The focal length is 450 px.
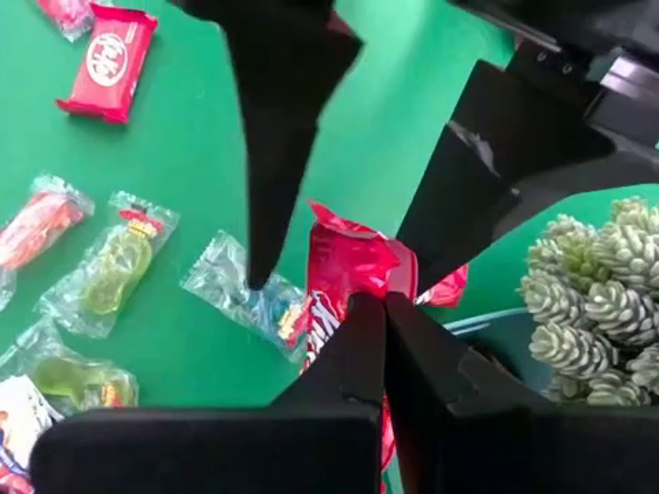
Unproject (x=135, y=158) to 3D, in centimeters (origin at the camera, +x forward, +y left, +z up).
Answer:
(25.9, 11.3, 5.1)

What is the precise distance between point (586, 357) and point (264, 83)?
6.46 inches

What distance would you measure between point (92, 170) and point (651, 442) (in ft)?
0.905

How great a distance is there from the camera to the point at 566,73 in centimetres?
10.0

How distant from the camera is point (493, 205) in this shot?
105mm

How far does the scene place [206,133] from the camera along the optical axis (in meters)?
0.272

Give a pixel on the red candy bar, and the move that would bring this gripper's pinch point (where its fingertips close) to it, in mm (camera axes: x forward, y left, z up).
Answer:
[339, 280], offset (3, 10, 10)

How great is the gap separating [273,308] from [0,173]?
16.5 cm

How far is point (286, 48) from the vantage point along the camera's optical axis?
72 millimetres

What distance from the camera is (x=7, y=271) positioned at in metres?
0.218

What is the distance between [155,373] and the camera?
0.751 feet

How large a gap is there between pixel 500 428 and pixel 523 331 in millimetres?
204

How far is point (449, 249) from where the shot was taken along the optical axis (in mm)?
114

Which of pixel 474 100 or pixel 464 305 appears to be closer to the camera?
pixel 474 100

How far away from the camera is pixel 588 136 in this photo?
0.091 metres

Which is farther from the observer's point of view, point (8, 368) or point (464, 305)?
point (464, 305)

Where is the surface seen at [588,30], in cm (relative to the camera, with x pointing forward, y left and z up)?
(8.9, -5.3, 4.4)

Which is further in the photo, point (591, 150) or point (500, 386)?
point (591, 150)
